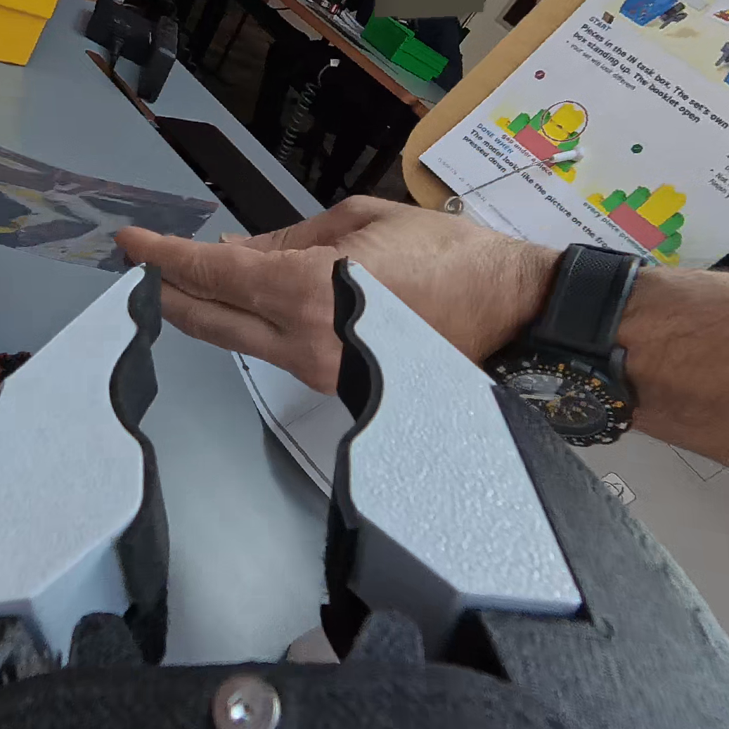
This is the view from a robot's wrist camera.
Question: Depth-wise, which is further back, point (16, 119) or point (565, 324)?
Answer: Point (16, 119).

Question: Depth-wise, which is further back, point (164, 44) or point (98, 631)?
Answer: Point (164, 44).

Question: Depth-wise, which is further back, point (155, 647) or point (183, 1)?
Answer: Point (183, 1).

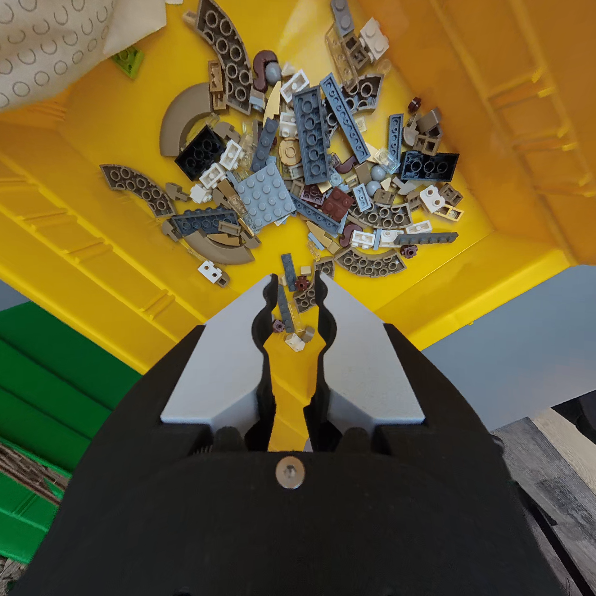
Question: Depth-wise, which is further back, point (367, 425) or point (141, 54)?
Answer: Point (141, 54).

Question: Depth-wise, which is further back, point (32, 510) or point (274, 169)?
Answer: Point (32, 510).

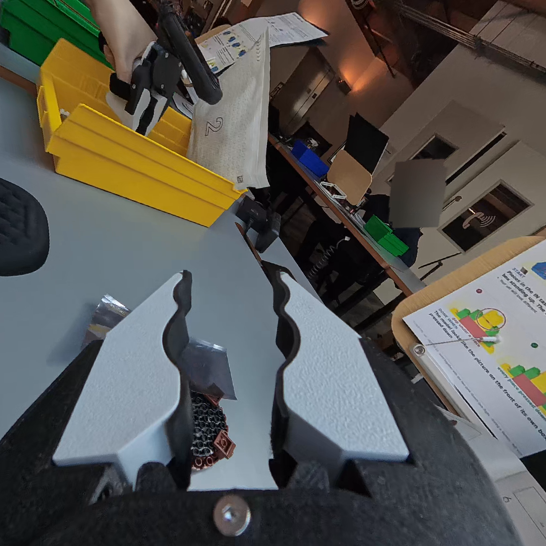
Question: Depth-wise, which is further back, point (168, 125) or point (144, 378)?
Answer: Point (168, 125).

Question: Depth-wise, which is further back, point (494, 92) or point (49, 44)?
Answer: Point (494, 92).

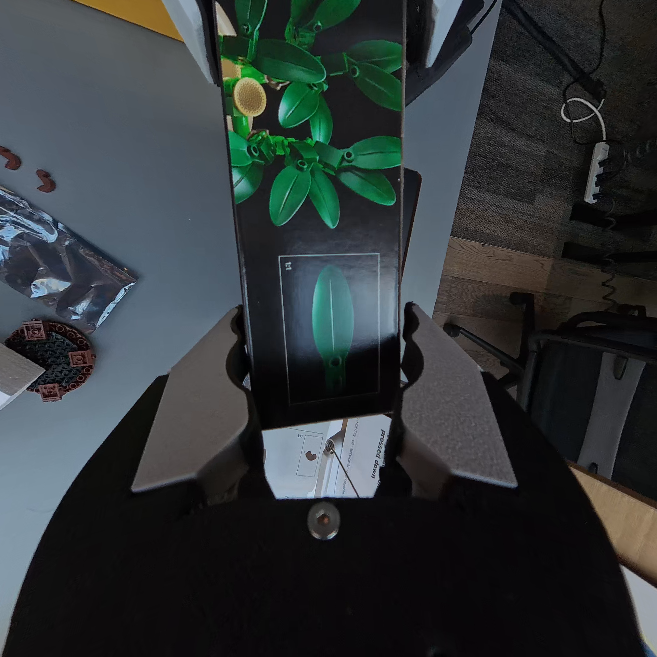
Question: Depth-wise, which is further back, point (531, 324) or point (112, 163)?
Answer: Point (531, 324).

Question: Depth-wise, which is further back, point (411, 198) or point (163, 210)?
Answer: Point (411, 198).

